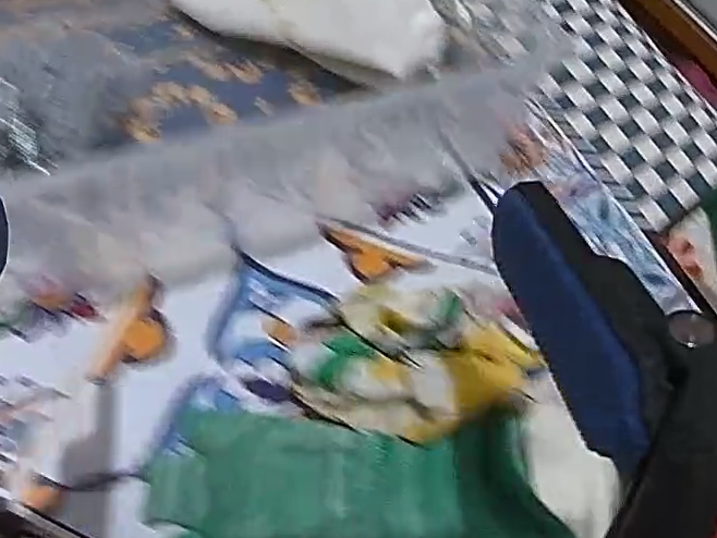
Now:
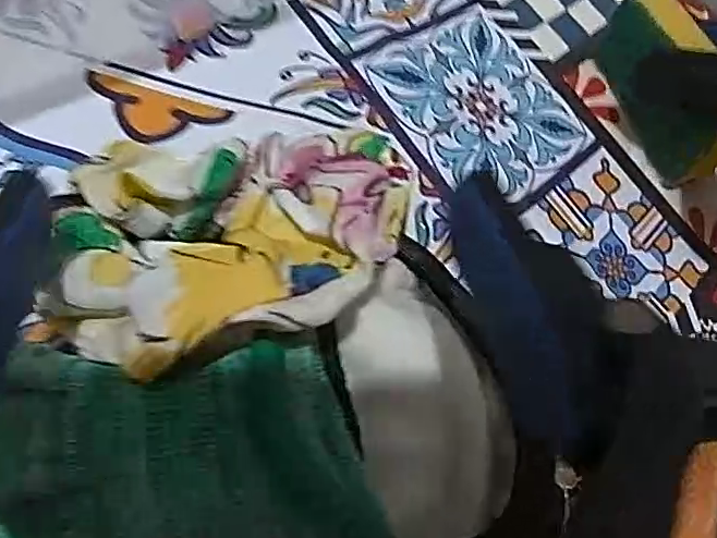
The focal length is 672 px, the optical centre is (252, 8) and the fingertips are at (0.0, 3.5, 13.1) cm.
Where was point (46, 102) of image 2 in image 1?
[287, 247]
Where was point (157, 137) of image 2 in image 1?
[376, 279]
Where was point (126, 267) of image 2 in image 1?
[400, 368]
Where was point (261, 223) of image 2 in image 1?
[493, 341]
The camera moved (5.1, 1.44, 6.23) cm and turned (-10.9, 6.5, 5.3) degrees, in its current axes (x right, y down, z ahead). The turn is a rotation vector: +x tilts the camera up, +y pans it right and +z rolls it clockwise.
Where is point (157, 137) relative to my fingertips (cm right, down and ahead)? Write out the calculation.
In image 1: (376, 279)
Lens distortion: too large to triangulate
Depth by eye ~ 18.1 cm
Right of the camera = (x - centre x) * depth / focal length = (157 - 252) * 18.1 / 672 = -2.6 cm
Down from the camera = (y - centre y) * depth / focal length = (137 - 8) * 18.1 / 672 = 3.5 cm
Offset = (right, down, depth) - fingertips = (-2.6, 3.5, 18.1) - (0.0, 3.5, 13.1) = (-2.6, 0.0, 5.0) cm
Between the fingers? no
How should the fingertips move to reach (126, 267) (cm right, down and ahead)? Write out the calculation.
In image 1: (400, 368)
Lens distortion: too large to triangulate
Depth by eye ~ 11.3 cm
Right of the camera ~ -2.3 cm
Down from the camera ~ 4.7 cm
Offset = (right, down, depth) - fingertips = (-2.3, 4.7, 11.3) - (0.0, 3.5, 13.1) = (-2.3, 1.2, -1.8) cm
Between the fingers? maybe
